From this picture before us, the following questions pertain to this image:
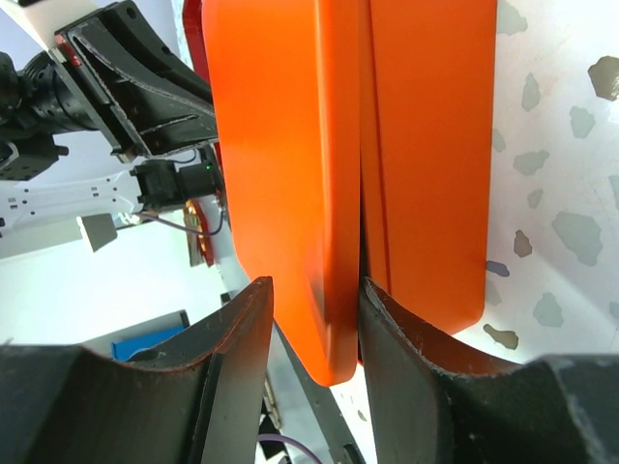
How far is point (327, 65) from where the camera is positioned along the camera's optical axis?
0.351 ft

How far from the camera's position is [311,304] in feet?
0.480

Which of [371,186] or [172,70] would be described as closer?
[371,186]

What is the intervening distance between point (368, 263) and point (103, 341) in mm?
2829

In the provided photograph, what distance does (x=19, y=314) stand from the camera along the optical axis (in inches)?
95.66

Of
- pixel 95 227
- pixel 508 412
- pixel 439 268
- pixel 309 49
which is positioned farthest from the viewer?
pixel 95 227

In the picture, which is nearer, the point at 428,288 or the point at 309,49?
the point at 309,49

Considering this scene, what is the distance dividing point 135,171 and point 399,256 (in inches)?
23.72

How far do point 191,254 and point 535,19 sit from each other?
1256 millimetres

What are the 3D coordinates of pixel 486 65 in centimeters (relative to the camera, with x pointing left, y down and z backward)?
(-6.1, -6.2, -13.6)

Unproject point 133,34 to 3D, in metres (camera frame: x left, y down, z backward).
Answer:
(0.132, -0.147, -0.271)

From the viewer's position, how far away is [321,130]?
114mm

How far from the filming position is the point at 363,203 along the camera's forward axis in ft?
0.420

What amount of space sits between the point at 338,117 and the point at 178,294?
2799 mm

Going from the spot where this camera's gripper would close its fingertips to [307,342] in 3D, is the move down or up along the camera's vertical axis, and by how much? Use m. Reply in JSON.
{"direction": "down", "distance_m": 0.026}

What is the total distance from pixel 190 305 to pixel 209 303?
0.437 feet

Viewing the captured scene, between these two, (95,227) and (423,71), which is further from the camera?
(95,227)

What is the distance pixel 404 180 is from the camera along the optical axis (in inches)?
5.30

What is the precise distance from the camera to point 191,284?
2.743 m

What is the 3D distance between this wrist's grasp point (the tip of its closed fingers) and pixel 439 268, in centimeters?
5.1

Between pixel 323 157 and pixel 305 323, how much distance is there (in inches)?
2.89

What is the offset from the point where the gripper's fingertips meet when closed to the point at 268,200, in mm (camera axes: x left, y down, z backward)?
(22, -36, -31)

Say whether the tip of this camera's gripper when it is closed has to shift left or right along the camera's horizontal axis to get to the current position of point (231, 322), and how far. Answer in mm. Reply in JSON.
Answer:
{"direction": "left", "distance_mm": 20}

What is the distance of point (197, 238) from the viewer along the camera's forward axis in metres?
1.221

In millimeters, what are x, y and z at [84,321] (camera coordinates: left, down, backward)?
(1541, 553, -2496)

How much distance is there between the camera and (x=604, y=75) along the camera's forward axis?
0.108 meters

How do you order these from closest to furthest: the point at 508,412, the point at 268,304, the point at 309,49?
the point at 508,412
the point at 309,49
the point at 268,304
